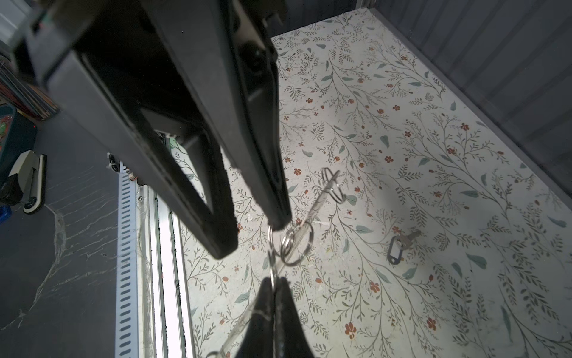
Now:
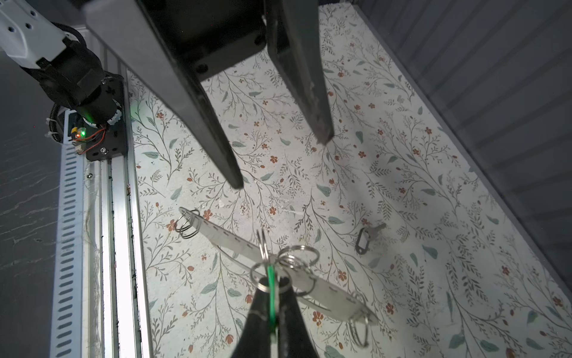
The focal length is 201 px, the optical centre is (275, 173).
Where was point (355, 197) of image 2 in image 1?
[384, 204]
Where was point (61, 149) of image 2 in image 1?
[118, 178]
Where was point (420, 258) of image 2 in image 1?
[465, 268]
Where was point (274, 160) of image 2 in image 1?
[298, 172]
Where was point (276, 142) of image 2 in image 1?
[299, 154]
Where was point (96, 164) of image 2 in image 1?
[145, 188]
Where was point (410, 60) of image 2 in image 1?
[438, 54]
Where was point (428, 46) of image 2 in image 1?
[456, 37]
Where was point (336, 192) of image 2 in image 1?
[363, 200]
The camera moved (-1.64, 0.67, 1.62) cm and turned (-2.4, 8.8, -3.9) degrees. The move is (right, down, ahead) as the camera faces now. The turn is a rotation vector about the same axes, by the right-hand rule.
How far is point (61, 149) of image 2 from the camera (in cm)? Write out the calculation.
Same point in image 1: (118, 178)
Lens distortion: small
Without the rotation = (118, 178) rotated by (2.4, -8.8, 3.9) degrees = (61, 156)
Disparity in y = 156 - 149 = 7 px, too small to triangulate
Depth ≈ 40.1 cm
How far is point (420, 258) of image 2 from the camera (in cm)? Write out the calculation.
Same point in image 1: (465, 268)
Lens distortion: small, but non-square pixels can throw off triangulation
Depth ≈ 37.6 cm
